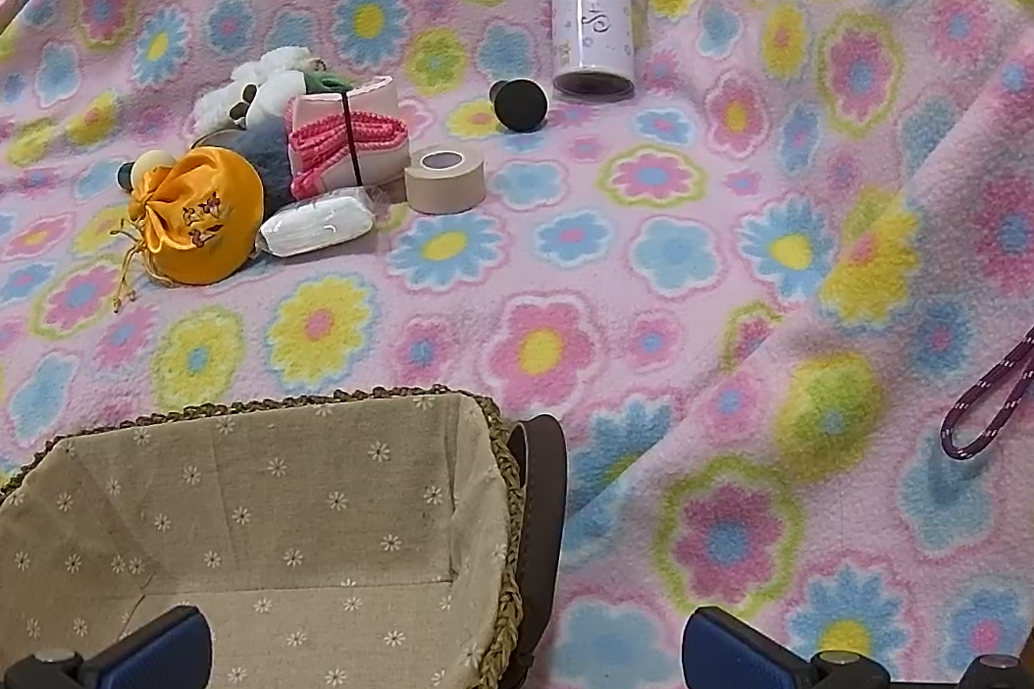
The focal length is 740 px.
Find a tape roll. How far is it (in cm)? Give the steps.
Location: (444, 179)
Edge pixels: (404, 183), (484, 179)
Apparent size = sqrt((484 - 404)^2 + (183 - 179)^2) = 80 px
Physical size: about 4.7 cm
Distance from the camera = focal length * physical size / apparent size = 740 * 4.7 / 80 = 43.5 cm
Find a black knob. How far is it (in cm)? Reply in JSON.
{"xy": [520, 103], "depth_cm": 48.3}
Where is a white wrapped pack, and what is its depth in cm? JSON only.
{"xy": [320, 225], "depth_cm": 38.5}
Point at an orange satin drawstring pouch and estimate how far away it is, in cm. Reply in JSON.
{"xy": [195, 214], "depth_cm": 37.7}
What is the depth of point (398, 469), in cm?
33.5
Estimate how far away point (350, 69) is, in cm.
54.4
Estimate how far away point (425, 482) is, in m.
0.336
